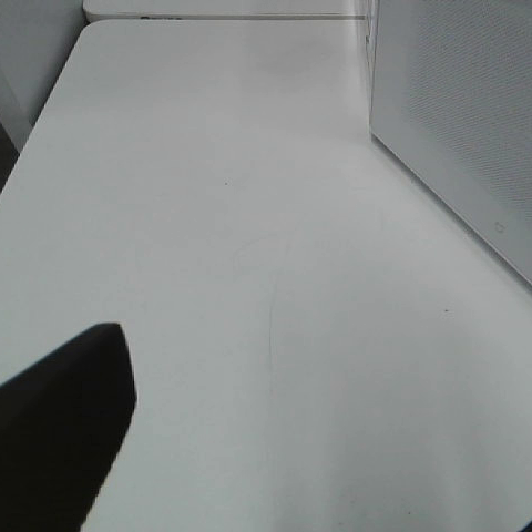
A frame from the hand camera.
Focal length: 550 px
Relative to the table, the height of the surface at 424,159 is 0.031 m.
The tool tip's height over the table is 0.229 m.
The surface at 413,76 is 0.097 m above the table.
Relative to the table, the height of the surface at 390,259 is 0.000 m.
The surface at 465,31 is 0.156 m above the table.
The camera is 0.341 m above the table.
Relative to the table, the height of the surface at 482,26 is 0.166 m.
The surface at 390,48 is 0.105 m above the table.
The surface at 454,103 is 0.102 m above the table.
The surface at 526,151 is 0.108 m above the table.
